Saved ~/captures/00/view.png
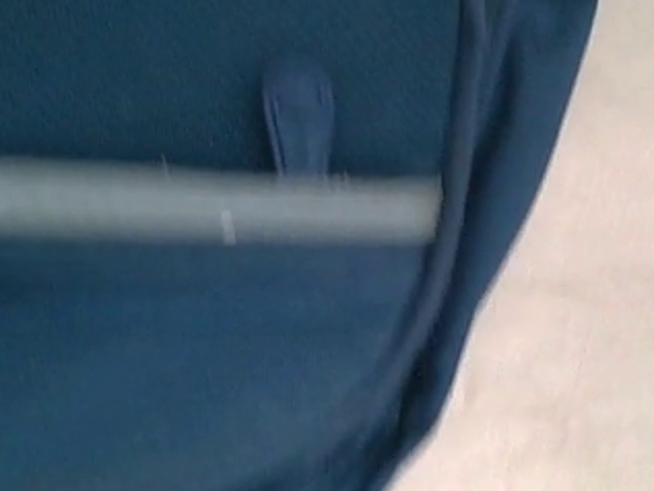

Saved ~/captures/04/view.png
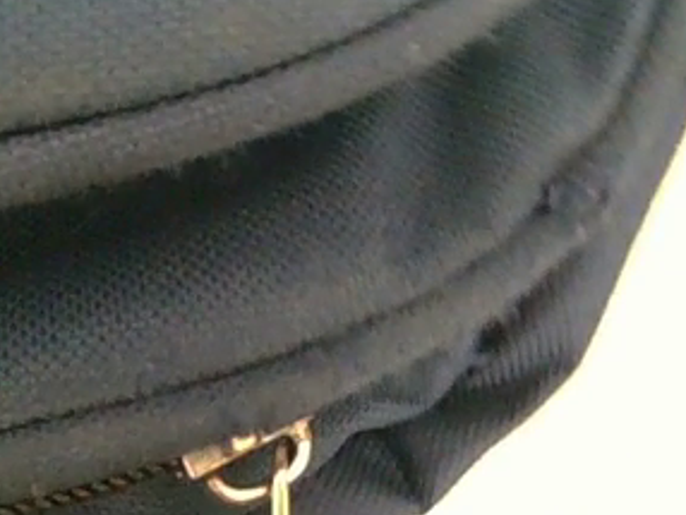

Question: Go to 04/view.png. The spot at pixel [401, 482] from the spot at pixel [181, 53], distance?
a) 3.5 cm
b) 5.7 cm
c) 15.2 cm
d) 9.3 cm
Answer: d

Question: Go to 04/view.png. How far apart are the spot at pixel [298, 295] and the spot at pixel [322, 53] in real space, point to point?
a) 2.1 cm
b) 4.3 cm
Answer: a

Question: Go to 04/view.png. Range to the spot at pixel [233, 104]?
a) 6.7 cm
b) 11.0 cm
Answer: a

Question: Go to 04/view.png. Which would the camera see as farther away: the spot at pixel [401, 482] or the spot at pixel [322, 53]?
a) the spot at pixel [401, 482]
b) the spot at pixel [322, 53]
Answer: a

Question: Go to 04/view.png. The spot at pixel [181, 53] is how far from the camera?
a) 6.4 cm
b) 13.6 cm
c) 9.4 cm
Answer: a

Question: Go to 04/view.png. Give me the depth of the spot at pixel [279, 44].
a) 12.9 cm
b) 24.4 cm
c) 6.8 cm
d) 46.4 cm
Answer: c

